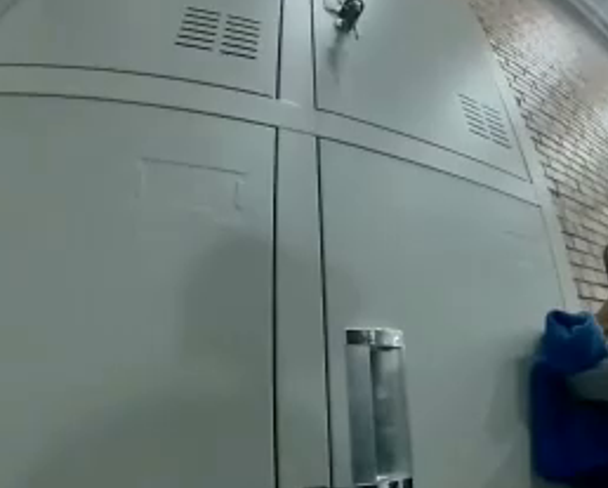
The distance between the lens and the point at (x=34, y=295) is seventeen centimetres.
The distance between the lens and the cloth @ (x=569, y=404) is twenty-two centimetres.
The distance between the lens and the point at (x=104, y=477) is fourteen centimetres.
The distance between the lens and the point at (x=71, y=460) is fourteen centimetres.
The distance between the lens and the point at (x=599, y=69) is two hundred fifty-eight centimetres.
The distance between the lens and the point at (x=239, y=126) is twenty-six centimetres.
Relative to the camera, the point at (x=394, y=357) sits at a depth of twenty-two centimetres.
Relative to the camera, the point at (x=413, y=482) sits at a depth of eighteen centimetres.
